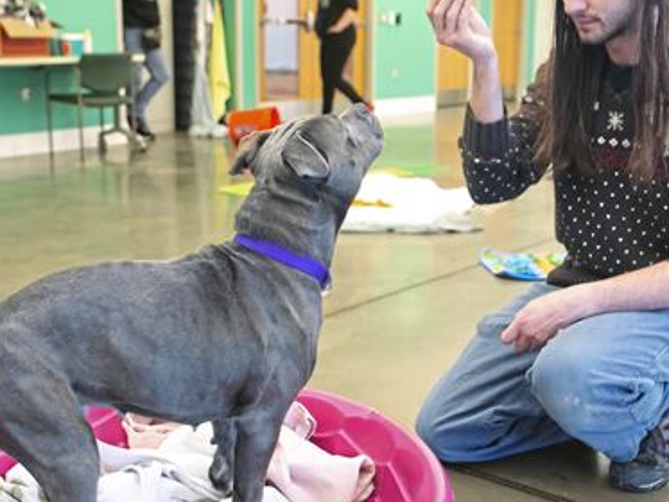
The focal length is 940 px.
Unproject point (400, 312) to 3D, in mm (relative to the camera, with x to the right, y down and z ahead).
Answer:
(233, 217, 3306)

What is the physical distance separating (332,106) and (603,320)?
8.33 meters

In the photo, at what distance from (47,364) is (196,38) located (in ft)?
27.1

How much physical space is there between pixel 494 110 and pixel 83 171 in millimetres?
5203

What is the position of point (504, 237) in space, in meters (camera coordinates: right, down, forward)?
(0.84, -0.07, 4.63)

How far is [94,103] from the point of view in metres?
7.27

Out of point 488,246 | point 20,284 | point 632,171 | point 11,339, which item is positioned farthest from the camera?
point 488,246

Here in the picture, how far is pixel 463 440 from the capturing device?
213 cm

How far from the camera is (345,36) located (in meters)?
9.08

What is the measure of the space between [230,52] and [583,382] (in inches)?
322

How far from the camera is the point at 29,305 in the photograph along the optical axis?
133 cm

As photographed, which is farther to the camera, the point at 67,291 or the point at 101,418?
the point at 101,418

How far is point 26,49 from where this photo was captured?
6.99 meters

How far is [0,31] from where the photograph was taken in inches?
264

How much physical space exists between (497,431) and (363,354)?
817mm

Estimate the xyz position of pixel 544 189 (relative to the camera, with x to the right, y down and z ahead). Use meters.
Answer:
(1.37, -0.40, 6.15)

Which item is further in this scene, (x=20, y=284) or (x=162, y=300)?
(x=20, y=284)

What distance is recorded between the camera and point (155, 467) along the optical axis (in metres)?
1.83

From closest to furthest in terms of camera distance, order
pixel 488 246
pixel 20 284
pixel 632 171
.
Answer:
pixel 632 171 < pixel 20 284 < pixel 488 246

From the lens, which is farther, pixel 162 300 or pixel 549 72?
pixel 549 72

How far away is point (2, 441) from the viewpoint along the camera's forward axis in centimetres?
133

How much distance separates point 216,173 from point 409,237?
92.0 inches

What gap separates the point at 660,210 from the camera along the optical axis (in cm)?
194
